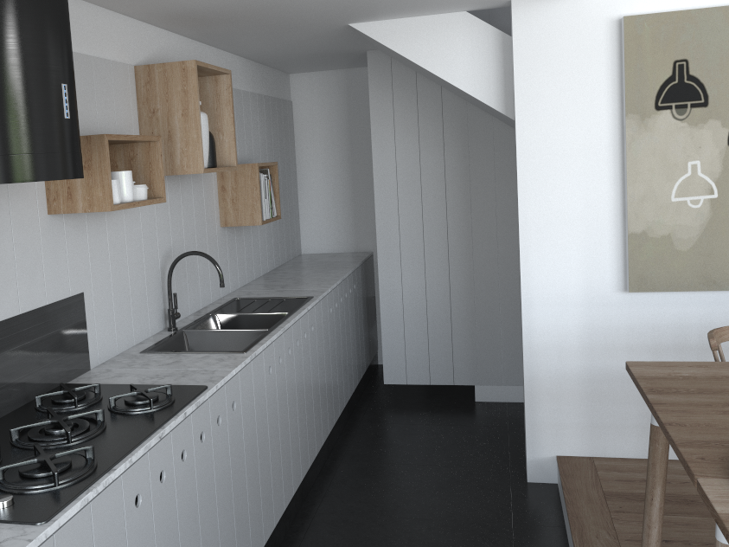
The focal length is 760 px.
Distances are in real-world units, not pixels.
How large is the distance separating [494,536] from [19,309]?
7.05ft

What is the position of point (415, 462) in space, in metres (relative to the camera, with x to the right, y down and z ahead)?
(0.27, 0.99, 4.13)

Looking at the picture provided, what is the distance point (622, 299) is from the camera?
3647 mm

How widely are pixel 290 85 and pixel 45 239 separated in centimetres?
358

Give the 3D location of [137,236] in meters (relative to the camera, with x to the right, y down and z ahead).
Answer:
(-0.98, -0.16, 3.22)

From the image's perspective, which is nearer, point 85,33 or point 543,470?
point 85,33

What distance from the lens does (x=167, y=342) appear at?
3.25 metres

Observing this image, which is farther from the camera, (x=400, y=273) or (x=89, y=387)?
(x=400, y=273)

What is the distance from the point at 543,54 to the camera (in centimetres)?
353

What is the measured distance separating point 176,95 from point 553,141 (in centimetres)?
172

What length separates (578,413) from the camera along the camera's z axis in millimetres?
3764

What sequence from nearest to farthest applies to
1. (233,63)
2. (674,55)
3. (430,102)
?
(674,55) → (233,63) → (430,102)

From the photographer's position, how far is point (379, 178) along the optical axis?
495 cm

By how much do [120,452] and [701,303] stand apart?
270cm

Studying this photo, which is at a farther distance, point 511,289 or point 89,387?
point 511,289

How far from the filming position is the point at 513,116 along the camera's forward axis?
3.75 meters

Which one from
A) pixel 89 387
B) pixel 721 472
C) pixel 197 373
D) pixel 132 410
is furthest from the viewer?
pixel 197 373

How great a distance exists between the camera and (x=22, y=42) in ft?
5.92

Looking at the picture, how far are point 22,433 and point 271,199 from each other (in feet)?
8.04

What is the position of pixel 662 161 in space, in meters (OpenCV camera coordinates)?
(1.30, -0.49, 3.46)

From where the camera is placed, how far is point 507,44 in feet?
12.1

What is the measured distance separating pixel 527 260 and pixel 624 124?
744mm

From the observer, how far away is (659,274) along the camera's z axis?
3546 mm
